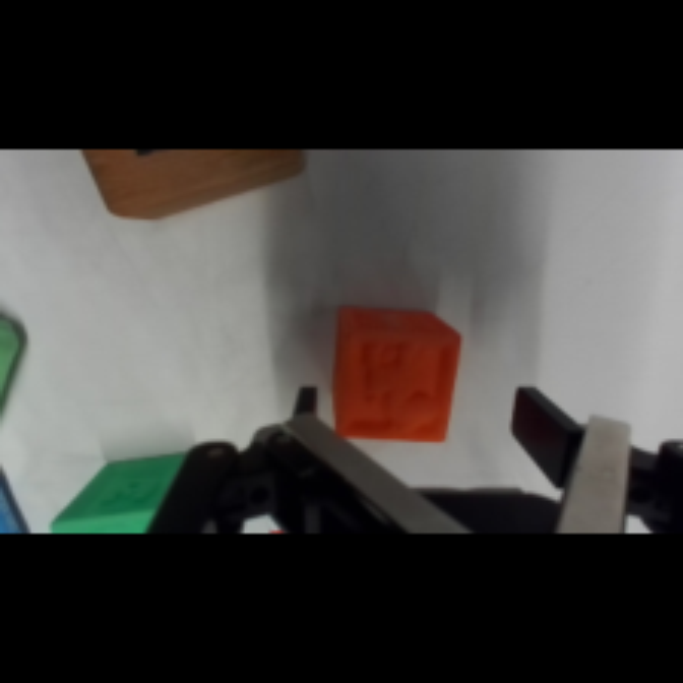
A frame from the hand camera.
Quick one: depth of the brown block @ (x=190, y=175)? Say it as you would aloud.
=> one hundred fifty-seven millimetres
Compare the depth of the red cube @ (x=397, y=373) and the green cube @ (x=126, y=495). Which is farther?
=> the green cube
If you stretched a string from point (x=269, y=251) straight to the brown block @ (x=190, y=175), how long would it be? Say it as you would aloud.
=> fifty-two millimetres
